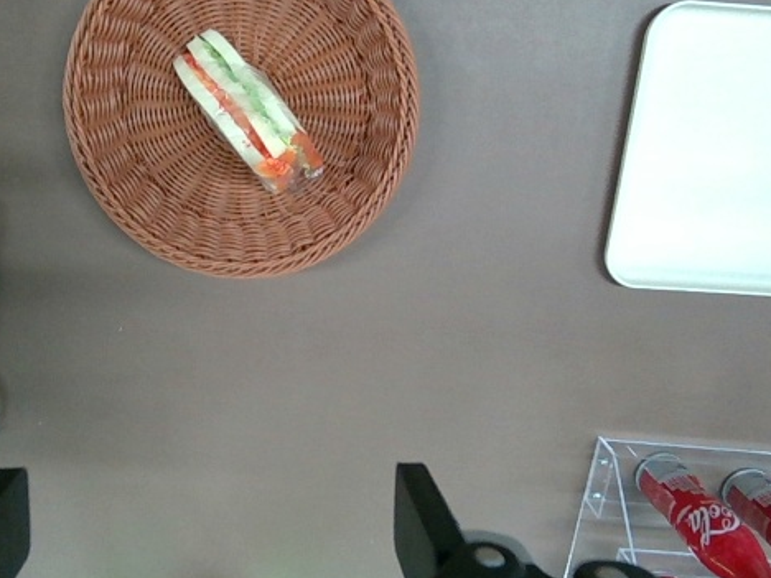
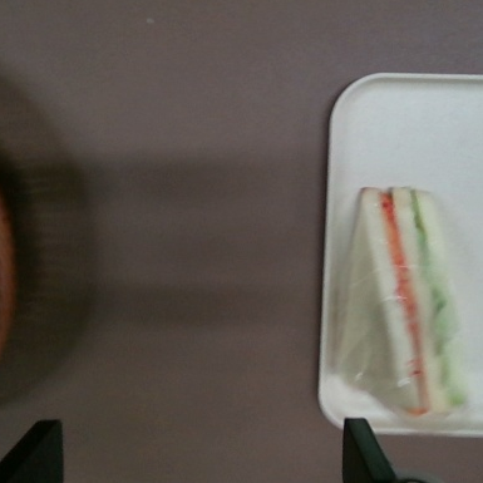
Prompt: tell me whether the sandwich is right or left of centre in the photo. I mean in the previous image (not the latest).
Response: Left.

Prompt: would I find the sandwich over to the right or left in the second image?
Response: Right.

